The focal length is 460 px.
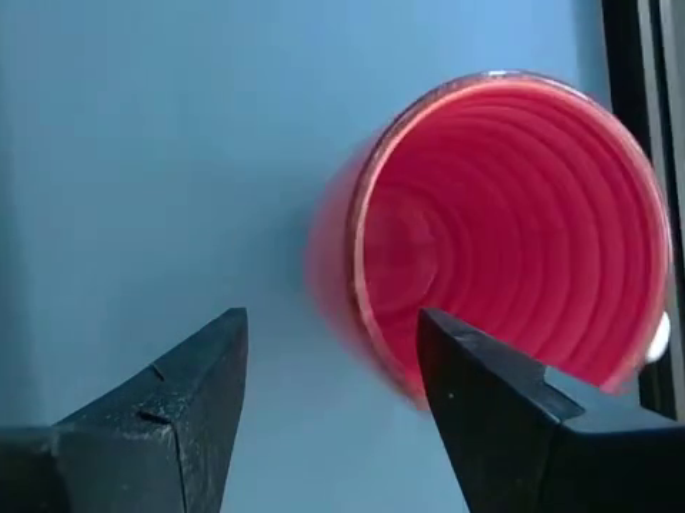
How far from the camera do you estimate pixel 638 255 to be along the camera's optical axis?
0.128 metres

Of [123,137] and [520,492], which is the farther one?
[123,137]

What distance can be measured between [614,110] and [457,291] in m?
0.143

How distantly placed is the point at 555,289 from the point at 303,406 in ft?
0.374

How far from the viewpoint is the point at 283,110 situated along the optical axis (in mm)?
203

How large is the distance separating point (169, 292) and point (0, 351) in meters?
0.067

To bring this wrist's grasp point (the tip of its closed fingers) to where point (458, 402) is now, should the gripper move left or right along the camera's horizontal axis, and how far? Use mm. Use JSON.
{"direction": "right", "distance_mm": 20}

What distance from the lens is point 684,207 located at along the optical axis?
0.781 feet

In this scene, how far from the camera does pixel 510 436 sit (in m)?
0.072

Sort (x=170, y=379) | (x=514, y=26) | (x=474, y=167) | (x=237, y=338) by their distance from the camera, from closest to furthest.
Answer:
1. (x=170, y=379)
2. (x=237, y=338)
3. (x=474, y=167)
4. (x=514, y=26)

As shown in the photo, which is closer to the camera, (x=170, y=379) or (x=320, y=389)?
(x=170, y=379)

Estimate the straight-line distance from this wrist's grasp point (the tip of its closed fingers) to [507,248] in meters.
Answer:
0.082

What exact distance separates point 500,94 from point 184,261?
13.4 cm

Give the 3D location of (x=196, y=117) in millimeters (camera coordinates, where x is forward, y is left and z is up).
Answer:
(192, 62, 59)

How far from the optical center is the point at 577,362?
0.429 feet

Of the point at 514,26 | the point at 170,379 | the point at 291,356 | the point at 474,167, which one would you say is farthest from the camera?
the point at 514,26

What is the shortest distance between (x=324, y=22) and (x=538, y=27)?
11.1 centimetres

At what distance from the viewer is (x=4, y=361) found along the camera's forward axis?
6.65 inches

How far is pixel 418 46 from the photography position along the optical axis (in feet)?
0.729

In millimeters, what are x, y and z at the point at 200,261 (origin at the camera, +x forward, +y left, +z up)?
(192, 60, -2)

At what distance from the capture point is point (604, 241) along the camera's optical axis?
135 mm

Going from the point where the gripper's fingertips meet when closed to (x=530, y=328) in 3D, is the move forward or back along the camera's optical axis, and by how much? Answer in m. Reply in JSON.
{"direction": "forward", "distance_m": 0.038}

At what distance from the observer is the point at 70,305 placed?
0.579 ft

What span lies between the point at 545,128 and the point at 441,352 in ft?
0.243

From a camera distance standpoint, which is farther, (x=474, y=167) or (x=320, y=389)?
(x=320, y=389)

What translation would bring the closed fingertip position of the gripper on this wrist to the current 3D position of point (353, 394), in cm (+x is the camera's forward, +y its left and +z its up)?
(9.9, -0.3, -4.3)

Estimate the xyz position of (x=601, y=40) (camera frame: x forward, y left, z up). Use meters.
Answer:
(0.250, -0.134, 0.112)
